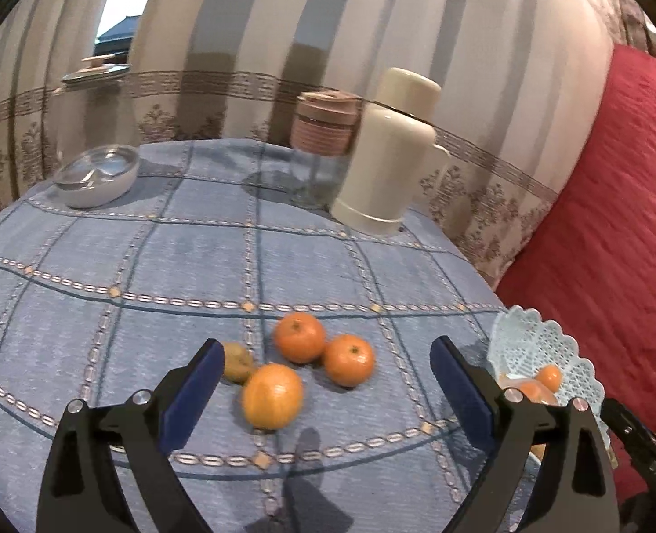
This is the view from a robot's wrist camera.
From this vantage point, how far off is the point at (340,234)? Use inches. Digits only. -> 14.4
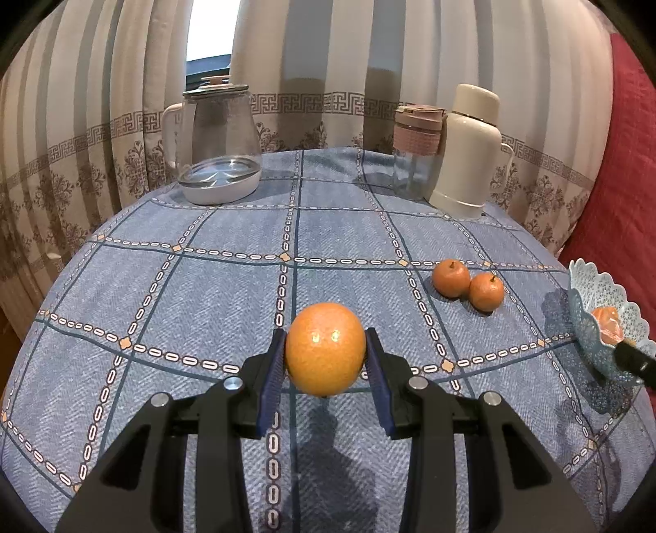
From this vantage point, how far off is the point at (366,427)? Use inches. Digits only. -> 5.2
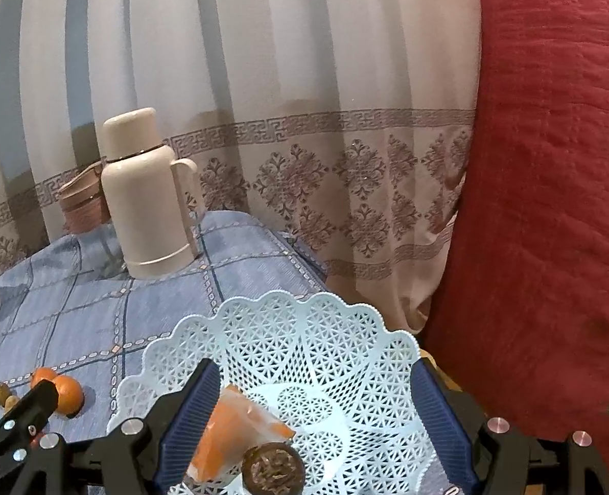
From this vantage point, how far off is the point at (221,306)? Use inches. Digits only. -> 10.3
